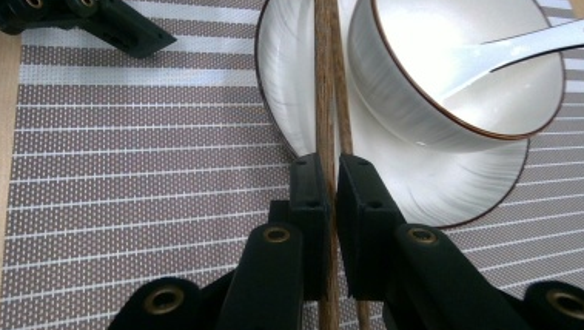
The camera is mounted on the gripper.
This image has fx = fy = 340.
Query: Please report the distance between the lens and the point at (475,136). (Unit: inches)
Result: around 5.7 inches
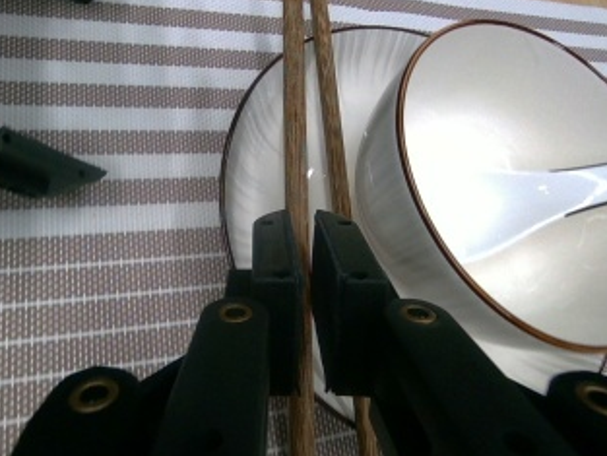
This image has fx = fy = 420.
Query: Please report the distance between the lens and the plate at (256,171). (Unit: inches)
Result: around 6.8 inches
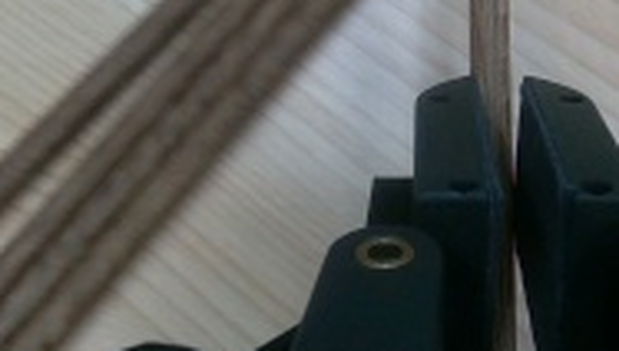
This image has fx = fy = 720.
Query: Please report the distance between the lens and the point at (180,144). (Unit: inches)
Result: around 5.4 inches
